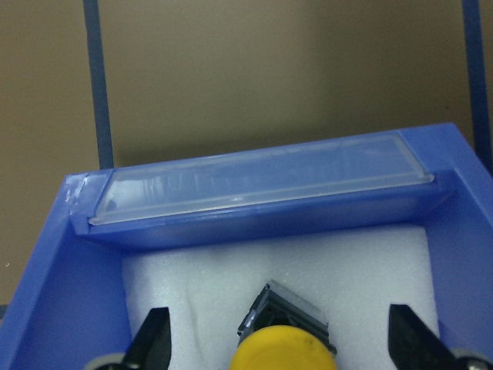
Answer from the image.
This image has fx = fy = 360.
Question: Under 7 centimeters from my fingertips to the yellow button at (281, 347)?
Answer: Yes

